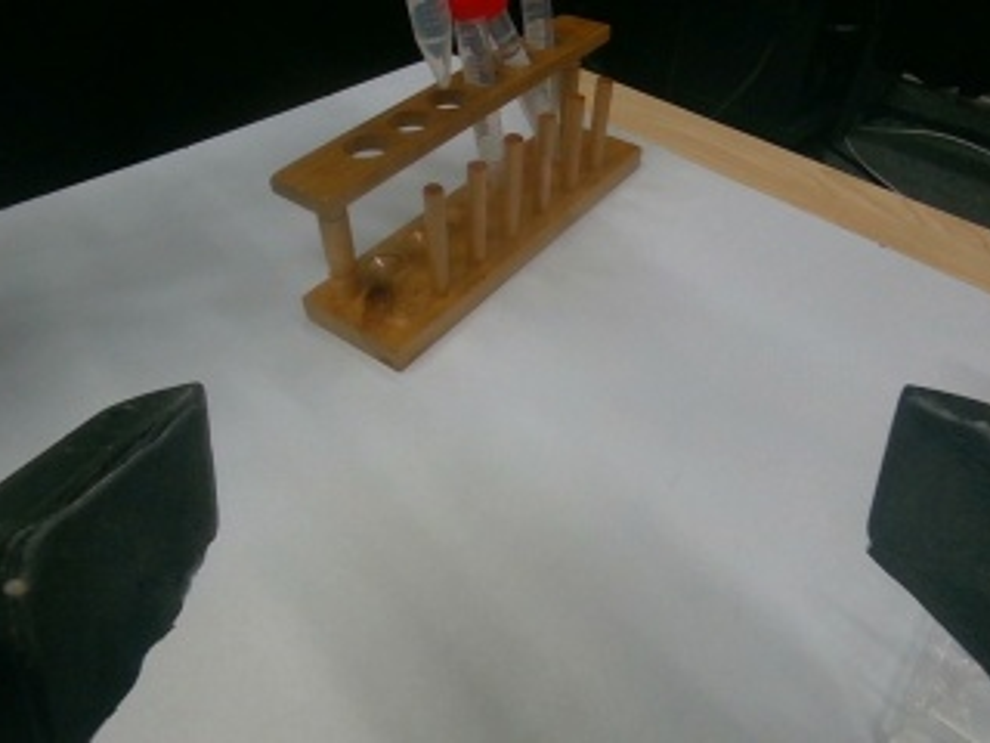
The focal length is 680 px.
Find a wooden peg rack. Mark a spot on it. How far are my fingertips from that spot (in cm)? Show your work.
Where the fingertips would meet: at (525, 410), depth ~ 11.2 cm
Wooden peg rack: at (397, 292), depth ~ 34.5 cm
Forward = object depth - fingertip depth = 34.5 - 11.2 = 23.3 cm
Right of the fingertips ~ -4.7 cm
Down from the fingertips ~ -4.6 cm
Total distance = sqrt(forward**2 + right**2 + down**2) = sqrt(23.3**2 + (-4.7)**2 + (-4.6)**2) = 24.2 cm
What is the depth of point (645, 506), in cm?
27.0
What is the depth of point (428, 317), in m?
0.33
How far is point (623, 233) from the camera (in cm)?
40.0
